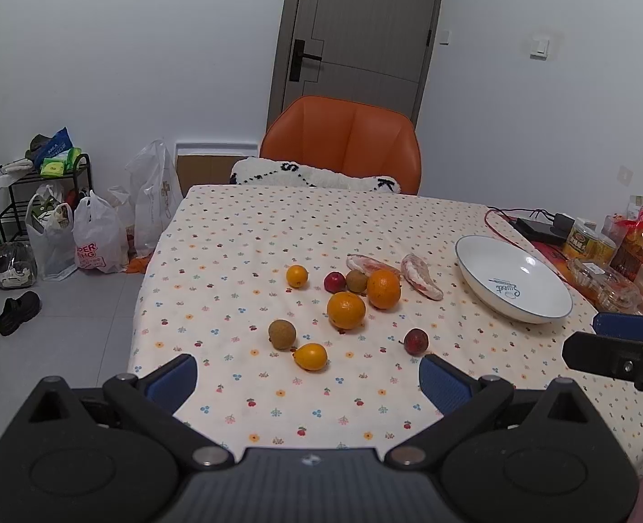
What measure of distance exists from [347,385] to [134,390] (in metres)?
0.227

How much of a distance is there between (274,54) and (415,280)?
159.1cm

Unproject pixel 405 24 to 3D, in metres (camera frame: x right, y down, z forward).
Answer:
(0.490, -1.360, 1.542)

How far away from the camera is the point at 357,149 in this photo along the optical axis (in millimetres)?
998

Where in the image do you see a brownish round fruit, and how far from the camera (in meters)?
(281, 333), 0.299 meters

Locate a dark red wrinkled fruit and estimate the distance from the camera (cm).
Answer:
(416, 341), 32.0 cm

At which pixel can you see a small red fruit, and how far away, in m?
[335, 282], 0.387 m

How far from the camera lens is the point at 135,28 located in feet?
3.951

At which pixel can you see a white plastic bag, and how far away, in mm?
[99, 244], 1276 mm

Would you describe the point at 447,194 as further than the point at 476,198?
Yes

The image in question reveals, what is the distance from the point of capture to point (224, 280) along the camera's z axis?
0.378 m

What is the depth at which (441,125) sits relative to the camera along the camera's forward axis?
5.504 ft

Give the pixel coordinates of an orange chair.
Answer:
[340, 144]

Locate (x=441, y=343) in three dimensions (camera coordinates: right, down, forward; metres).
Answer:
(0.132, 0.088, 0.345)

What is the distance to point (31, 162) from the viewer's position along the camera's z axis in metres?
1.227

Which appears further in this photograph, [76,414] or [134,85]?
[134,85]

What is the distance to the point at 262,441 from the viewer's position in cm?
22.2

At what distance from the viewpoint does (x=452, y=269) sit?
1.612 feet

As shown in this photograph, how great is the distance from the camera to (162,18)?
1.225m

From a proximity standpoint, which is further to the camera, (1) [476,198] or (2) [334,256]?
(1) [476,198]

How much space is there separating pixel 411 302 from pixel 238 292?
0.677ft

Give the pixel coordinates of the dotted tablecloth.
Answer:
(233, 264)

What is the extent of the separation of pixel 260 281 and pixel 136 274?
1.352m
